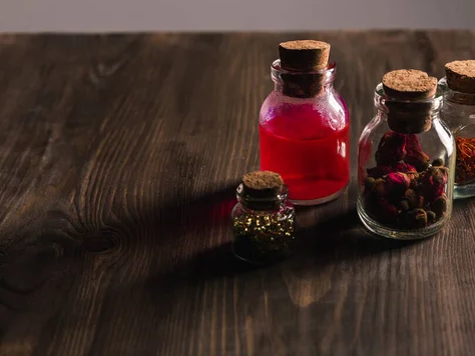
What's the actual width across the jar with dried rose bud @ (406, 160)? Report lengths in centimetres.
Maybe 3.8 cm.
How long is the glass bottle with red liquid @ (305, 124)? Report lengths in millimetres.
About 70 mm, I think.
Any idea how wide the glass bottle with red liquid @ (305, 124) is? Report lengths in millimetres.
38 mm wide.
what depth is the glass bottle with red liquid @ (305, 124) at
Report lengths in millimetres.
525 mm.
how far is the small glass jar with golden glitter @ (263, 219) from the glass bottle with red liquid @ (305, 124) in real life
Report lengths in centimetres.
About 5.5 cm apart.
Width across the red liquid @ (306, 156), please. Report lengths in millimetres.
That'd be about 36 mm.
